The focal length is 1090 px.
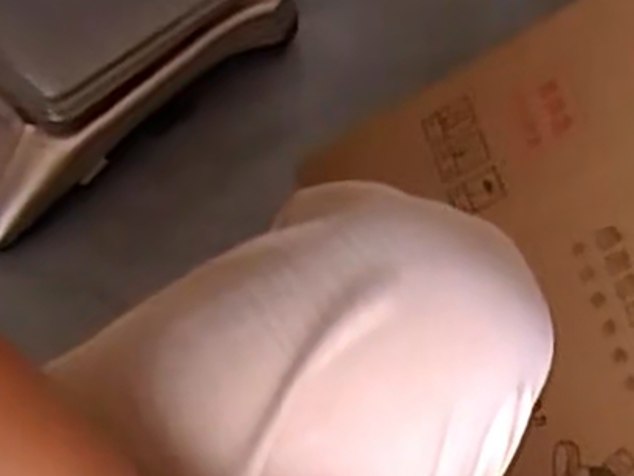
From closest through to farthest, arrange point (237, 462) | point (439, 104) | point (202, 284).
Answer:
1. point (237, 462)
2. point (202, 284)
3. point (439, 104)

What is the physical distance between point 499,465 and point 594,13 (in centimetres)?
47.1

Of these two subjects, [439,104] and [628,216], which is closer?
[628,216]

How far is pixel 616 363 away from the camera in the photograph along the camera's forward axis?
2.328ft

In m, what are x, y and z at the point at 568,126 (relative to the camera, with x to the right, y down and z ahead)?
(0.186, -0.083, 0.806)

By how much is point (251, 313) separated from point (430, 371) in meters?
0.07

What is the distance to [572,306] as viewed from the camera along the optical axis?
2.429 ft

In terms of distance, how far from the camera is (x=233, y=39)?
930 mm

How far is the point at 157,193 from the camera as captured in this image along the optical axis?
3.067 feet

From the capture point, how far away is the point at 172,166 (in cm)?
94.4

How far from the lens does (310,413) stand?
388 millimetres

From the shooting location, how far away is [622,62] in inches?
31.09

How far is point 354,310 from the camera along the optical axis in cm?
38.3

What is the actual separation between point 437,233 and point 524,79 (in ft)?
1.47

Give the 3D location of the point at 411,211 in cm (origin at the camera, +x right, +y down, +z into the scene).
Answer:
(3.6, -1.0, 41.3)

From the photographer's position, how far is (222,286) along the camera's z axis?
417mm

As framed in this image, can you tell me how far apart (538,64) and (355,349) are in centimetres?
49.1

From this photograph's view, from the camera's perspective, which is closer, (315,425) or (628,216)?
(315,425)

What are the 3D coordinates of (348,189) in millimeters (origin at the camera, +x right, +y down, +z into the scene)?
(13, -19, 445)

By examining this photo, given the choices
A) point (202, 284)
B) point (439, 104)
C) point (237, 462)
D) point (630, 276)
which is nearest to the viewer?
point (237, 462)

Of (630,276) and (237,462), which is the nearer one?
(237,462)

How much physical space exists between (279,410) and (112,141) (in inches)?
21.71

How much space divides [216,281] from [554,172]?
1.424 ft
